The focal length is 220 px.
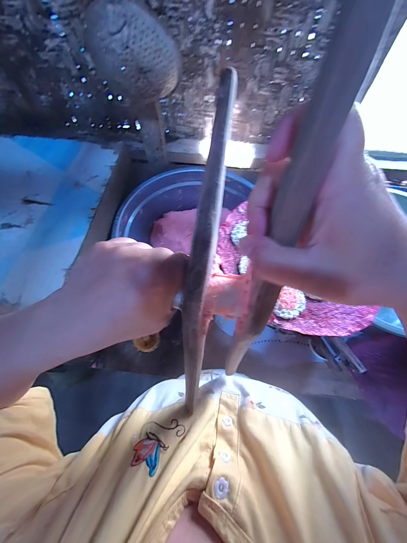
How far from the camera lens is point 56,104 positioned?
2.266 ft

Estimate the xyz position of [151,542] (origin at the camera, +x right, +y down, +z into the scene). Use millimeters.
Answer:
(-35, 184, 147)

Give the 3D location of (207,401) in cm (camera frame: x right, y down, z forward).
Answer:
(0.4, 16.0, 26.6)

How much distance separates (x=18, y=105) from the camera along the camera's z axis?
28.23 inches

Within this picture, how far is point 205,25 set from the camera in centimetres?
51.7

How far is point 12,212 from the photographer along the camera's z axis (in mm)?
477

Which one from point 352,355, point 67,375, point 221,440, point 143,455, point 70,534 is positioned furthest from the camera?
point 67,375

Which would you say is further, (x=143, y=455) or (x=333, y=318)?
(x=333, y=318)

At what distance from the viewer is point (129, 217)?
0.588 m

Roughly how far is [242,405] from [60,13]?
879mm

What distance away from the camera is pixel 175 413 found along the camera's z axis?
0.827 ft

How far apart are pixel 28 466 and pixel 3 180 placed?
1.996 ft

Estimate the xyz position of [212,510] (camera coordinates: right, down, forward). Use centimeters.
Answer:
(0.7, 18.6, 16.9)

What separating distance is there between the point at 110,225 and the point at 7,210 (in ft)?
0.690

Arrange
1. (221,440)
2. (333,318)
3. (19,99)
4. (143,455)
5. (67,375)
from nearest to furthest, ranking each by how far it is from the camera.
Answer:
(143,455) < (221,440) < (333,318) < (19,99) < (67,375)

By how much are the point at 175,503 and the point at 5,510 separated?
11.9 cm

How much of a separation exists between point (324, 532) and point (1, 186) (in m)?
0.764

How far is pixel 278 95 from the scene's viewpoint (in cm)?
61.1

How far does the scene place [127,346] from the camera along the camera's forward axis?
1.867 feet

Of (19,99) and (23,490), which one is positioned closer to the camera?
(23,490)

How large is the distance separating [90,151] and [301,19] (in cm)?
57.3

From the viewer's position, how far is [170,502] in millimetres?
166

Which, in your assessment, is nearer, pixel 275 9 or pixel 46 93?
pixel 275 9
